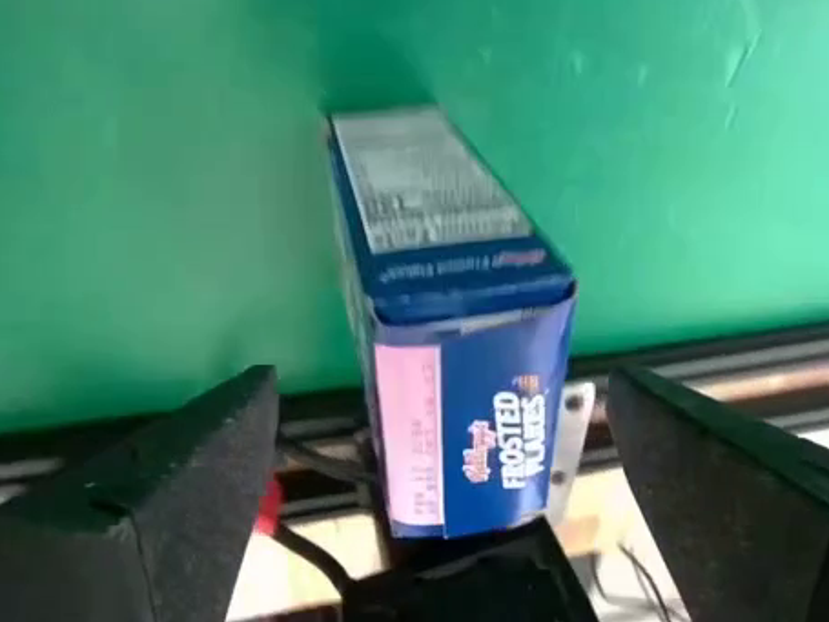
My fingers reach the taller blue box located at [460, 279] once I move 0.1 cm to the right, 1.7 cm up and 1.6 cm forward.
